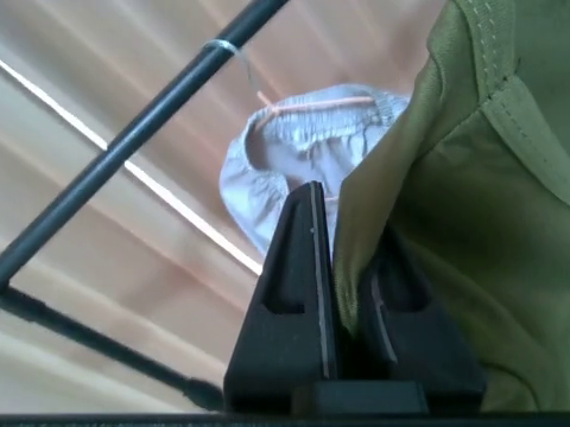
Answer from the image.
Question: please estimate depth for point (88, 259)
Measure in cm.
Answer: I'd say 62 centimetres.

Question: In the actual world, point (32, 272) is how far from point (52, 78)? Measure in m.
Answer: It comes to 0.30 metres.

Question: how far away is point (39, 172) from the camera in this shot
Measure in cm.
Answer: The camera is 55 centimetres from point (39, 172).

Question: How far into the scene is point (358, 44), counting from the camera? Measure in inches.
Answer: Roughly 23 inches.

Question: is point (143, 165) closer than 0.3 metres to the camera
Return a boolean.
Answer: False

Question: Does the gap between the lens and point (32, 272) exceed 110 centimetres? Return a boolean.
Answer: False

